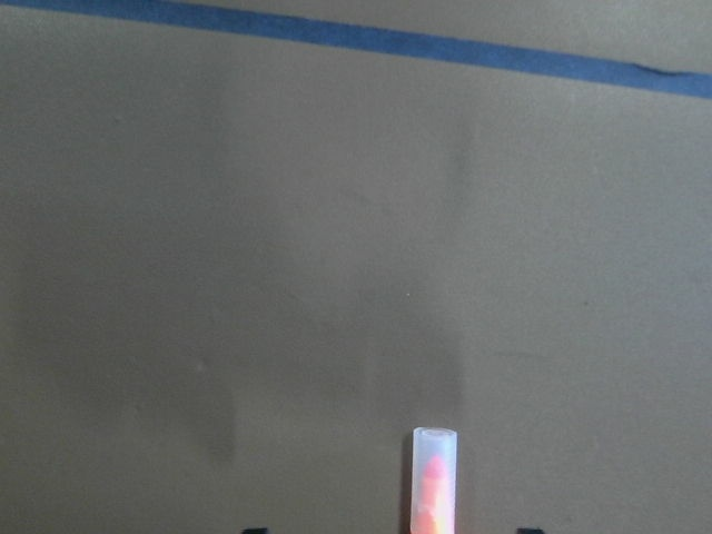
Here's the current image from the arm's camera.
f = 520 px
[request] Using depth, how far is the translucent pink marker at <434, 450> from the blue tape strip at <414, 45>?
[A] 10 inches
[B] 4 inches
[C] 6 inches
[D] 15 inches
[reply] [C] 6 inches
